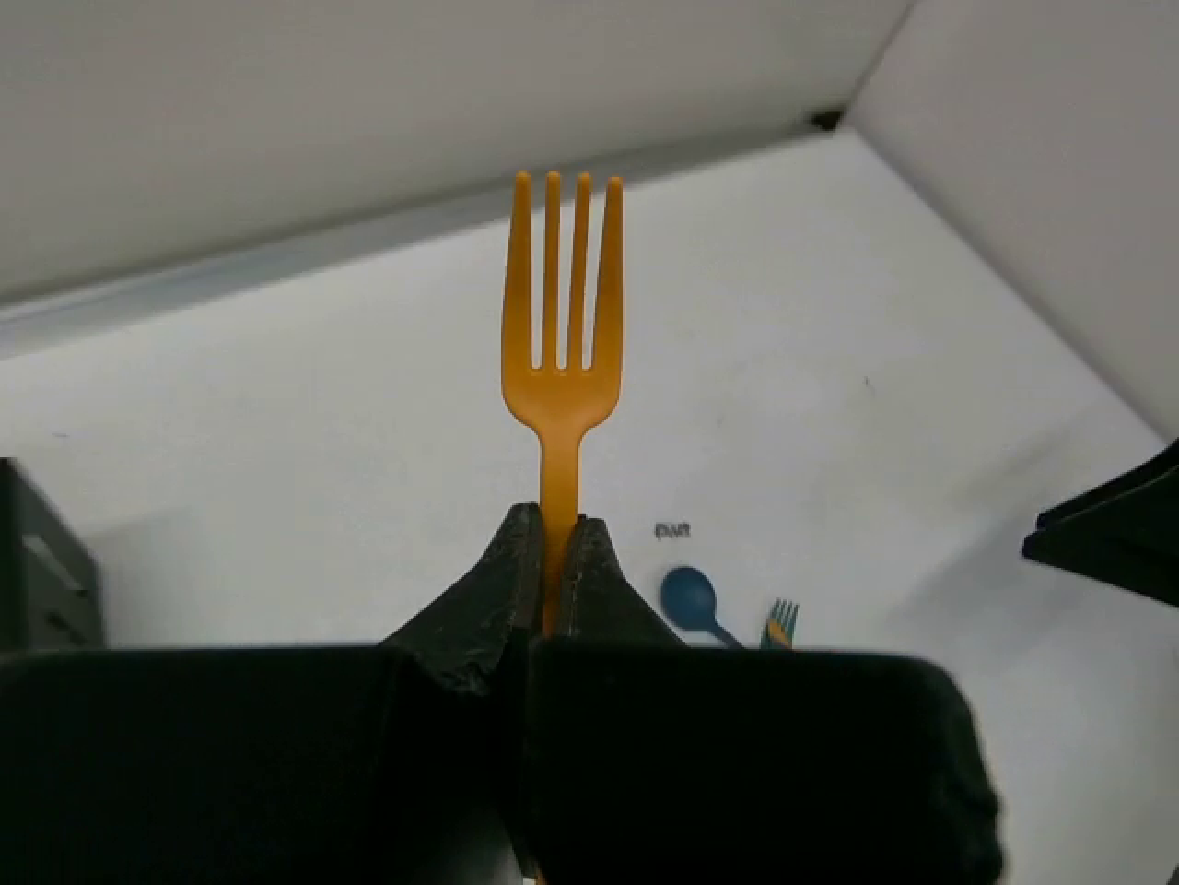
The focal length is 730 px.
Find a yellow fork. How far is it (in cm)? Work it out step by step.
Pixel: (559, 401)
Opposite edges: (507, 403), (616, 403)
Span in the image = 616 − 507 = 109 px
True span ≈ 2.0 cm
Distance = focal length × true span / span in the image = 730 × 2.0 / 109 = 13.4 cm
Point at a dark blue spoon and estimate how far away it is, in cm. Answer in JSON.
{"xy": [686, 590], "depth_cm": 48.4}
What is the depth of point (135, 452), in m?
0.437
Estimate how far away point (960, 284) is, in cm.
76.3
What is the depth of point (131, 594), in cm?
39.9
